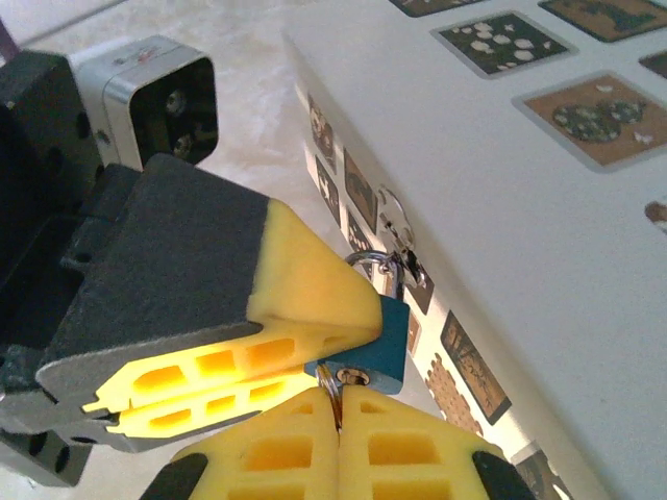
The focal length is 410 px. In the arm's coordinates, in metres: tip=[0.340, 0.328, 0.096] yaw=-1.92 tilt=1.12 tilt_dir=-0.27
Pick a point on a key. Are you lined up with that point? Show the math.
Key: pixel (335, 396)
Going straight down, the gripper lands at: (336, 409)
Error right in the image ≈ 0.001 m
Error up in the image ≈ -0.001 m
Image right, in the arm's axes = (cos(yaw), sin(yaw)) = (cos(-1.92), sin(-1.92)) = (-0.342, -0.940)
Image up, in the arm's axes = (-sin(yaw), cos(yaw)) = (0.940, -0.342)
Move = error right × image right + error up × image up = 0.001 × (-0.342, -0.940) + (-0.001) × (0.940, -0.342) = (-0.001, -0.001) m
New position = tip + move = (0.340, 0.328) + (-0.001, -0.001) = (0.339, 0.327) m
Length of the move = √((-0.001)² + (-0.001)²) = 0.001 m
Lined up (within 0.02 m)? 0.001 < 0.02, so yes
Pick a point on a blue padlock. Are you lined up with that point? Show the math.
Blue padlock: pixel (383, 342)
Going straight down, the gripper lands at: (336, 409)
Error right in the image ≈ 0.012 m
Error up in the image ≈ 0.017 m
Image right, in the arm's axes = (cos(yaw), sin(yaw)) = (cos(-1.92), sin(-1.92)) = (-0.342, -0.940)
Image up, in the arm's axes = (-sin(yaw), cos(yaw)) = (0.940, -0.342)
Move = error right × image right + error up × image up = 0.012 × (-0.342, -0.940) + 0.017 × (0.940, -0.342) = (0.012, -0.017) m
New position = tip + move = (0.340, 0.328) + (0.012, -0.017) = (0.352, 0.311) m
Length of the move = √(0.012² + (-0.017)²) = 0.021 m
Lined up (within 0.02 m)? 0.021 ≥ 0.02, so no
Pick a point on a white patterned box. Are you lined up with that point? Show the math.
White patterned box: pixel (500, 177)
Going straight down, the gripper lands at: (336, 409)
Error right in the image ≈ 0.051 m
Error up in the image ≈ 0.062 m
Image right, in the arm's axes = (cos(yaw), sin(yaw)) = (cos(-1.92), sin(-1.92)) = (-0.342, -0.940)
Image up, in the arm's axes = (-sin(yaw), cos(yaw)) = (0.940, -0.342)
Move = error right × image right + error up × image up = 0.051 × (-0.342, -0.940) + 0.062 × (0.940, -0.342) = (0.041, -0.069) m
New position = tip + move = (0.340, 0.328) + (0.041, -0.069) = (0.381, 0.259) m
Length of the move = √(0.041² + (-0.069)²) = 0.080 m
Lined up (within 0.02 m)? 0.080 ≥ 0.02, so no
